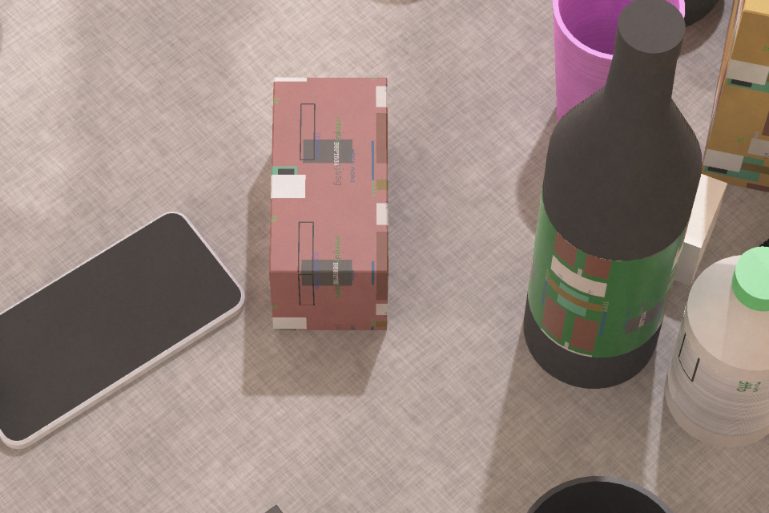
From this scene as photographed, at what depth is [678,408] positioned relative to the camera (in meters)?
1.228

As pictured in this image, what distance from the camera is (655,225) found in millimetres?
1092

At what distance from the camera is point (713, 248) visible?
1.293 m

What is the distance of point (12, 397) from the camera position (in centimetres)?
123.6

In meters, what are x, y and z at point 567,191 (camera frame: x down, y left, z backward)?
(-0.031, -0.089, -1.091)

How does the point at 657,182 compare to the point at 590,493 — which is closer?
the point at 657,182

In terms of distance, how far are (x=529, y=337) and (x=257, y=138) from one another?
206 millimetres

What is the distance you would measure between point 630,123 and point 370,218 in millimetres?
214

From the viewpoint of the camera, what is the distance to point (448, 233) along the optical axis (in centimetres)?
129.6

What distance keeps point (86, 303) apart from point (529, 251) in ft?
0.833

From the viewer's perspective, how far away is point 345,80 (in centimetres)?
126.2

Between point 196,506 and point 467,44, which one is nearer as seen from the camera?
point 196,506

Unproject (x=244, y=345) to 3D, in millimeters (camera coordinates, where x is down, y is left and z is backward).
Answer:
(50, 78, -1261)

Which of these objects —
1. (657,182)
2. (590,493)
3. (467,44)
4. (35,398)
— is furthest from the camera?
(467,44)

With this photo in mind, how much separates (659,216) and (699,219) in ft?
0.554

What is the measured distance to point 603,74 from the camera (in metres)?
1.236

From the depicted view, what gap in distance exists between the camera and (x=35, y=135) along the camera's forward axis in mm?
1325
